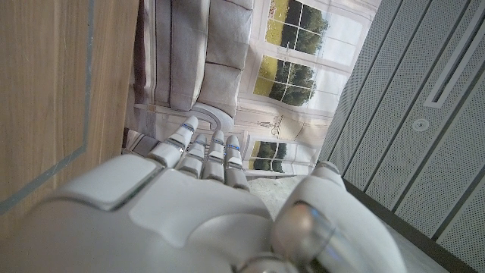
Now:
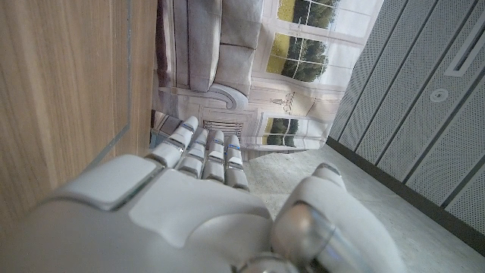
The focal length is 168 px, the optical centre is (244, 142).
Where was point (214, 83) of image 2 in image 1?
[198, 102]
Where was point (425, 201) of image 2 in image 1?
[415, 232]
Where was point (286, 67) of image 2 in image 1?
[274, 90]
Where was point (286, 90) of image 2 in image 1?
[274, 113]
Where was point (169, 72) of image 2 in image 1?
[147, 88]
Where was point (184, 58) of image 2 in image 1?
[165, 74]
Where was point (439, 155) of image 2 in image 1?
[425, 184]
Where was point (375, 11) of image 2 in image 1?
[360, 42]
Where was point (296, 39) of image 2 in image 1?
[284, 63]
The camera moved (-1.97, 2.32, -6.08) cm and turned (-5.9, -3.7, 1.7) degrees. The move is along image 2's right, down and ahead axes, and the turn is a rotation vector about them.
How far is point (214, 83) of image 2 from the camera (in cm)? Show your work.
Match in image 1: (198, 102)
Lens distortion: small
Corrected for the turn = (198, 102) rotated by (5.9, 3.7, -1.7) degrees = (207, 85)
Shift in x = 207 − 214 = -7 px, too small to triangulate
Estimated depth ≈ 73.7 cm
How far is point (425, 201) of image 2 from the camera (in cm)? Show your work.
Match in image 1: (415, 232)
Lens distortion: small, but non-square pixels can throw off triangulation
Estimated depth ≈ 103.6 cm
